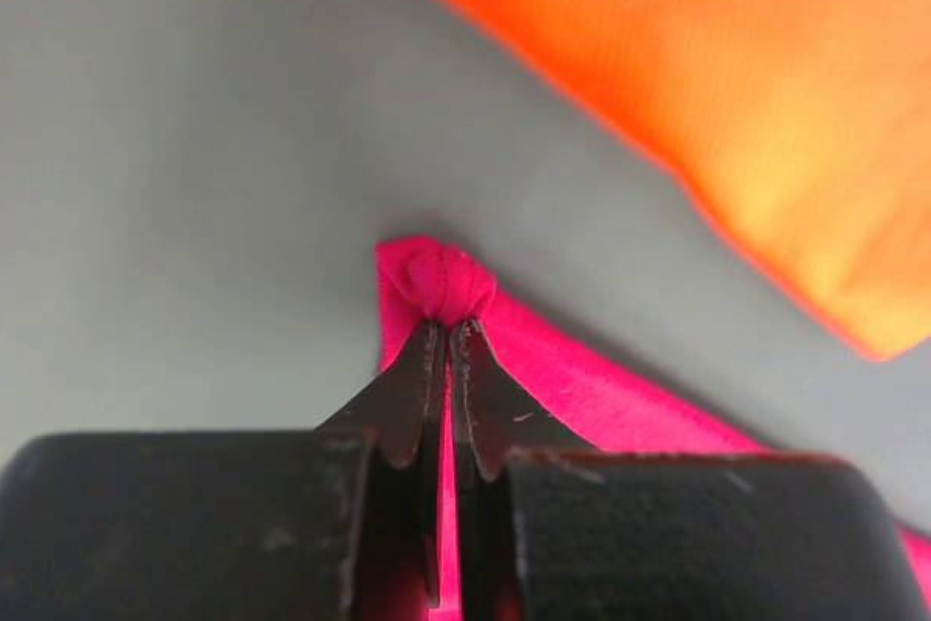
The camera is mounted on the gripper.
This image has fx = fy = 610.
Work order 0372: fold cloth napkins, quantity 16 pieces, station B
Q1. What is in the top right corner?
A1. A piece of orange fabric

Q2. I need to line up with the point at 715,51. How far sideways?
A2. Right: 5.0 cm.

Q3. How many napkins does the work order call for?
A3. 16 pieces

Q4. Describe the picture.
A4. A black two-fingered gripper pinches the corner of a bright pink cloth on a grey surface, with an orange cloth nearby.

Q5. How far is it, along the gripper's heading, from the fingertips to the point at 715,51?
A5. Around 2.0 cm.

